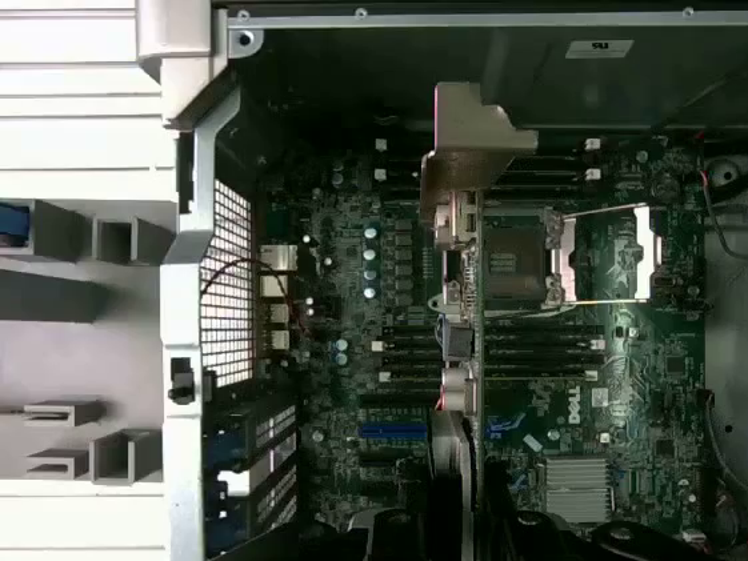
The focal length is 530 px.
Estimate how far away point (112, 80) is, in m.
0.388
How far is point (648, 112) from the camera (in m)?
0.333
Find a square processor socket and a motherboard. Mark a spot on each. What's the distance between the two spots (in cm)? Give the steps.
Square processor socket: at (514, 249), depth ≈ 36.2 cm
Motherboard: at (594, 273), depth ≈ 36.3 cm
Difference in the image plane ≈ 5.8 cm
Depth difference = 36.3 - 36.2 = 0.1 cm
Total distance = √(difference in the image plane² + depth difference²) = √(5.8² + 0.1²) = 5.8 cm
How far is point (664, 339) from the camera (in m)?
0.362
